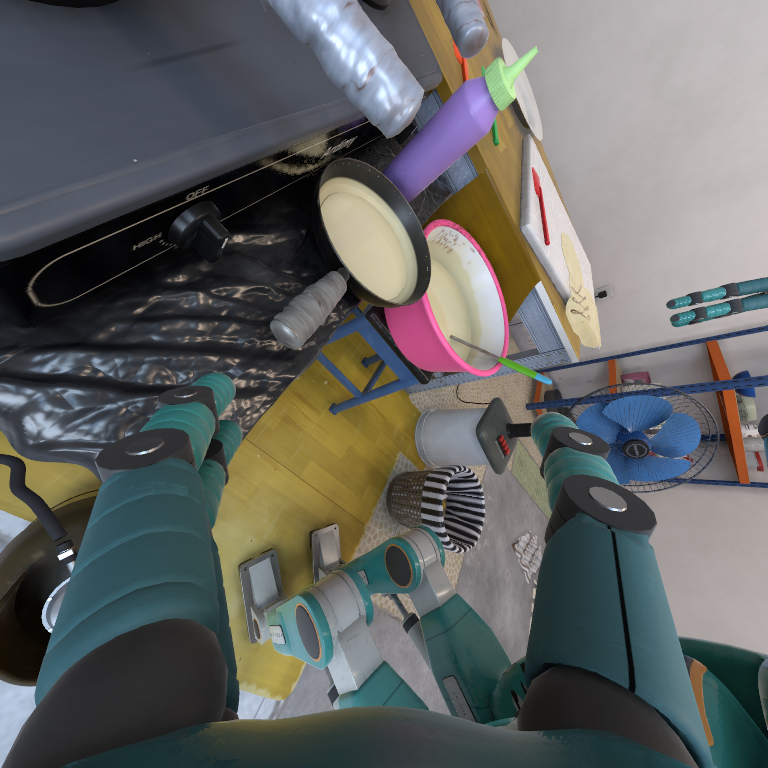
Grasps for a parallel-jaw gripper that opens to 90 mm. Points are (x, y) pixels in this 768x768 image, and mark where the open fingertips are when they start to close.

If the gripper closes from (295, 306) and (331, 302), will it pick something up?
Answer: No

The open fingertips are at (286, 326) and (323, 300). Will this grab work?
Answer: No

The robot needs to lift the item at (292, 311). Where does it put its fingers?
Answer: [[284, 291], [325, 332]]

